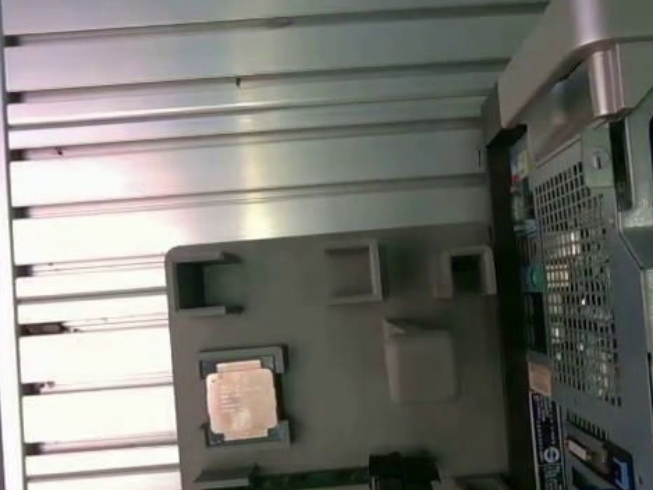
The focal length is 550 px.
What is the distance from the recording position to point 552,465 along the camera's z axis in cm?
33.5

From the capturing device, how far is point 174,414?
1.210ft

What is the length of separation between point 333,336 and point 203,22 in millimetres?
232

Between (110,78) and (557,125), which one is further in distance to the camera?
(110,78)

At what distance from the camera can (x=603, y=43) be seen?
0.684ft

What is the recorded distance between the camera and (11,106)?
392 mm

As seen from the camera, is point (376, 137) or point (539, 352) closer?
point (539, 352)

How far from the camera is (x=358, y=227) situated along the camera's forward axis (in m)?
0.37

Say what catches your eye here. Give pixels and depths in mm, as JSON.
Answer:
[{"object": "tray", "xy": [326, 347], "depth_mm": 361}, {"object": "cpu", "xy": [242, 397], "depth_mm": 347}]

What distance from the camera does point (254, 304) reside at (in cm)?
36.6

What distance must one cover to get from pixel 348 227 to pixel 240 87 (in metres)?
0.12

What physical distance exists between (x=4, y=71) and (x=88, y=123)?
68 mm

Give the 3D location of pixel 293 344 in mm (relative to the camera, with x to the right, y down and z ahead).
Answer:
(-22, 65, 362)

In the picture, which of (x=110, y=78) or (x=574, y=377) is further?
(x=110, y=78)

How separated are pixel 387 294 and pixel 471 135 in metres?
0.12

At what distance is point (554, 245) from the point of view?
0.939ft

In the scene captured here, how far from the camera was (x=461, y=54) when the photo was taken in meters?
0.38

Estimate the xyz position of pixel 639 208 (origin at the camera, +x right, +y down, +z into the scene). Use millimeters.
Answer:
(127, -15, 214)
